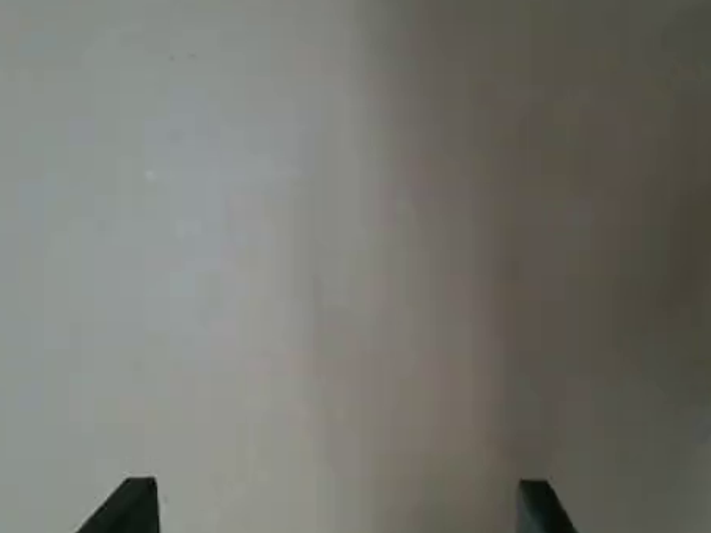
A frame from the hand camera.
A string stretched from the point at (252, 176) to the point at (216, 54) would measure 8 centimetres.
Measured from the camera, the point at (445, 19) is 38 centimetres away.
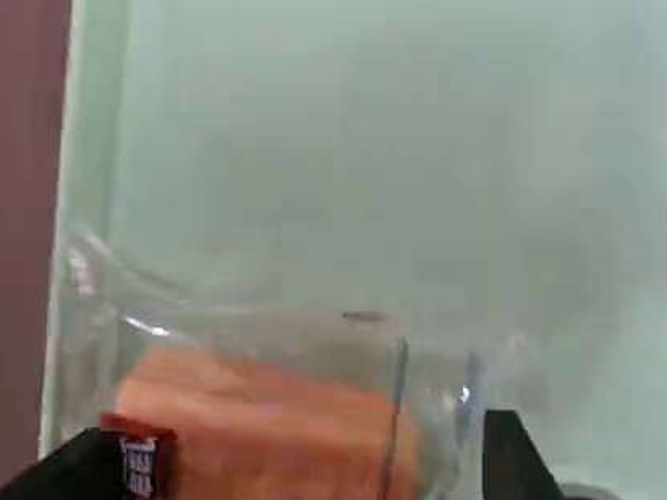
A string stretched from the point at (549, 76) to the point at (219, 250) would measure 10 centimetres.
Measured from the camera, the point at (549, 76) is 17 centimetres away.
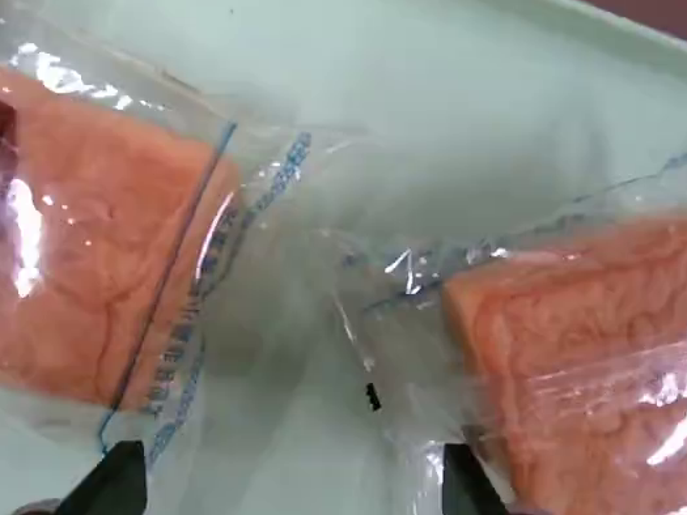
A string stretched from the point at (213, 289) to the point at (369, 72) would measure 9 centimetres.
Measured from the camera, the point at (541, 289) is 13 centimetres away.
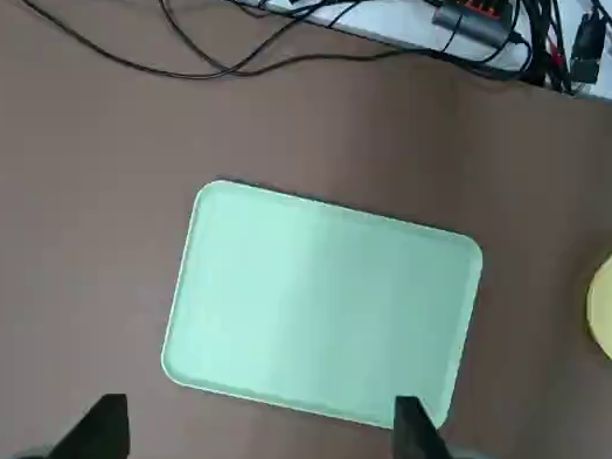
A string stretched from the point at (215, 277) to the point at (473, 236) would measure 35 centimetres.
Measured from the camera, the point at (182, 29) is 60 centimetres away.
